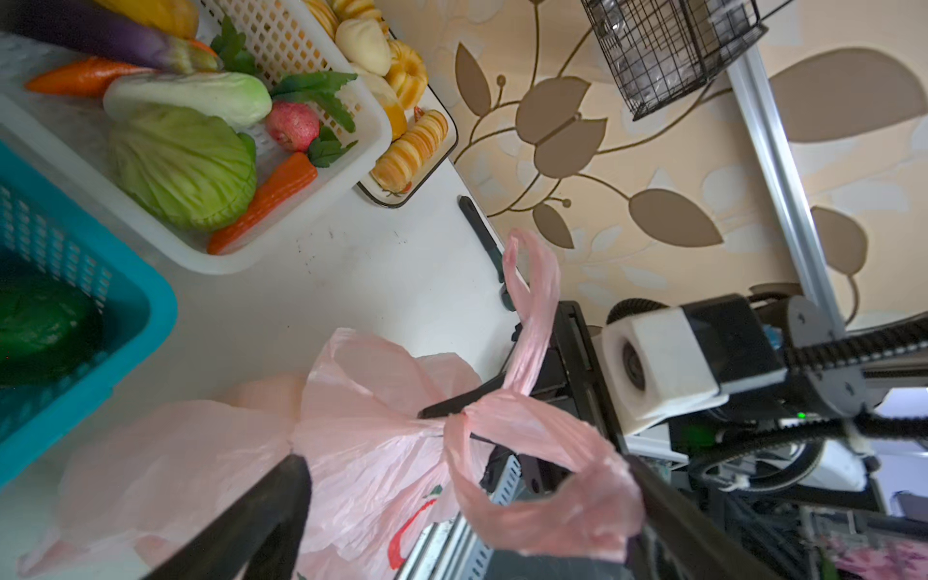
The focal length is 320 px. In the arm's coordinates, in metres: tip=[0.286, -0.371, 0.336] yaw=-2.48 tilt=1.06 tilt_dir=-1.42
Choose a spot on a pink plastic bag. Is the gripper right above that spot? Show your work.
Pink plastic bag: pixel (398, 468)
Where the gripper would land: (327, 460)
Error right in the image: about 0.036 m
Error up in the image: about -0.005 m
Image right, in the arm's axes = (cos(yaw), sin(yaw)) = (cos(-2.48), sin(-2.48)) = (-0.789, -0.614)
Image up, in the arm's axes = (-sin(yaw), cos(yaw)) = (0.614, -0.789)
Move = error right * image right + error up * image up = 0.036 * (-0.789, -0.614) + (-0.005) * (0.614, -0.789) = (-0.031, -0.018) m
New position = tip + move = (0.286, -0.371) + (-0.031, -0.018) = (0.255, -0.389) m
Length of the move = sqrt((-0.031)^2 + (-0.018)^2) = 0.036 m
Lined up (within 0.02 m)? 0.036 >= 0.02, so no
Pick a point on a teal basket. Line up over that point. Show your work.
Teal basket: pixel (79, 250)
Where the gripper would land: (327, 460)
Error right in the image: about -0.133 m
Error up in the image: about 0.114 m
Image right, in the arm's axes = (cos(yaw), sin(yaw)) = (cos(-2.48), sin(-2.48)) = (-0.789, -0.614)
Image up, in the arm's axes = (-sin(yaw), cos(yaw)) = (0.614, -0.789)
Move = error right * image right + error up * image up = -0.133 * (-0.789, -0.614) + 0.114 * (0.614, -0.789) = (0.175, -0.008) m
New position = tip + move = (0.286, -0.371) + (0.175, -0.008) = (0.461, -0.379) m
Length of the move = sqrt(0.175^2 + (-0.008)^2) = 0.175 m
Lined up before moving (within 0.02 m)? 0.175 >= 0.02, so no
